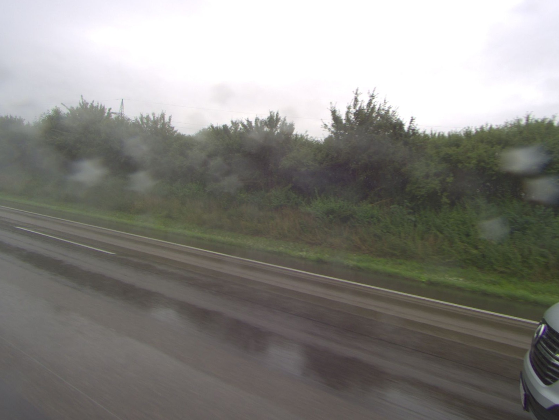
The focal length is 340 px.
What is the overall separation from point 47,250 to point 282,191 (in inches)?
609

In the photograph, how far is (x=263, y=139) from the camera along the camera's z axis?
24.7 m

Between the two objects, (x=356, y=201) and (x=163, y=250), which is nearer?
(x=163, y=250)

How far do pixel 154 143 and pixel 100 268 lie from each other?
25872mm

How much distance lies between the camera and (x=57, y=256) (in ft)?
25.9

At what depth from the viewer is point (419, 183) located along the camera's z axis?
702 inches

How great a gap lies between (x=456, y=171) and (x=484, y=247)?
6.06 m

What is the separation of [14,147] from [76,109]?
15.2 meters

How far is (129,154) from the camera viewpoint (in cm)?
3331

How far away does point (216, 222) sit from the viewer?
71.8 feet

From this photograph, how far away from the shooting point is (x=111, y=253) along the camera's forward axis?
9385mm

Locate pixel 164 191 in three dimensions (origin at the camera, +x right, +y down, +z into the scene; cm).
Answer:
(-906, -140, 2755)

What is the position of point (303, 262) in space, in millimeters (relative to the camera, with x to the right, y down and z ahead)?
(1038, 2225, 15132)

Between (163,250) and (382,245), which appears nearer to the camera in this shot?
(163,250)

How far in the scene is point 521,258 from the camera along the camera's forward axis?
1342 cm

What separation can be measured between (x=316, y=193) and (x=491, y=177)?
9.77 metres

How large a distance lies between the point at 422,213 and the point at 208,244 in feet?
36.8

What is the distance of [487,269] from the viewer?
45.2 feet

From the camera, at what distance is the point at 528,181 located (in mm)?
16723

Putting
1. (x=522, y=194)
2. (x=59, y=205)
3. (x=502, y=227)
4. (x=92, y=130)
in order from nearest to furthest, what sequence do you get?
(x=502, y=227), (x=522, y=194), (x=59, y=205), (x=92, y=130)

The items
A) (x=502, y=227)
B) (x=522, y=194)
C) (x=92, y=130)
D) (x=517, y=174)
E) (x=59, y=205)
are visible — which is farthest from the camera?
(x=92, y=130)

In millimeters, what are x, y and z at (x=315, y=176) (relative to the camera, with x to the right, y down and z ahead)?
(2435, -2136, 23025)

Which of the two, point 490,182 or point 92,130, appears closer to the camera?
point 490,182
